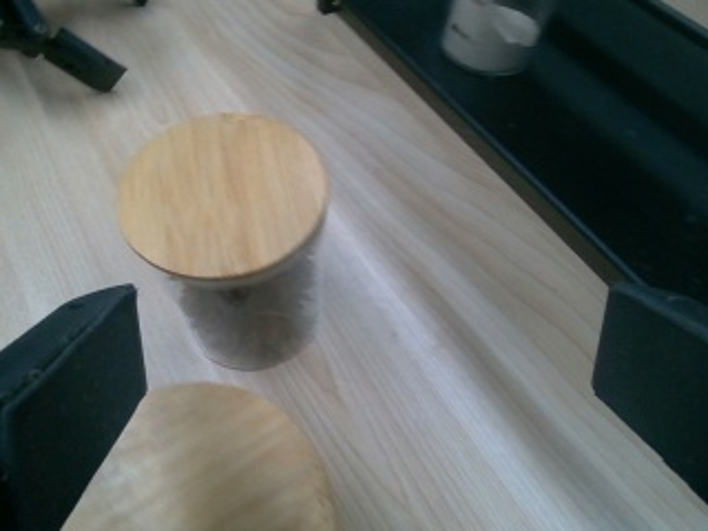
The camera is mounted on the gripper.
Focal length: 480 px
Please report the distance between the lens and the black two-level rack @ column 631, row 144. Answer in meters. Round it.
Roughly 0.28 m from the viewpoint.

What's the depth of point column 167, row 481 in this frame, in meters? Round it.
Approximately 0.11 m.

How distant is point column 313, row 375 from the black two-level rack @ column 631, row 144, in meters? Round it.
Around 0.22 m, point to point.

